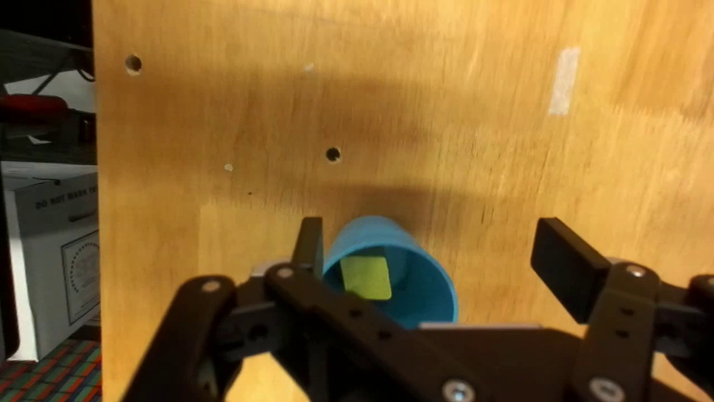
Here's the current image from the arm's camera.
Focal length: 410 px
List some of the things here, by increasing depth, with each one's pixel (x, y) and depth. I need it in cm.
- yellow-green block: [367, 277]; 22.3 cm
- white cardboard box: [52, 209]; 70.6 cm

